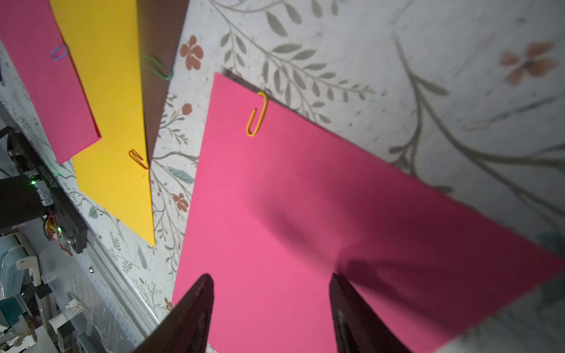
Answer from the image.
In centimeters, what is the displacement from the camera's optical center to the yellow document? Use the axes x right, y down, z forward.
Answer: (-12.6, -9.9, 14.1)
Output the position of the paperclip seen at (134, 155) relative to the camera: x, y, z in centimeters, axes x right, y down, z forward.
Answer: (-11.4, -1.4, 16.1)
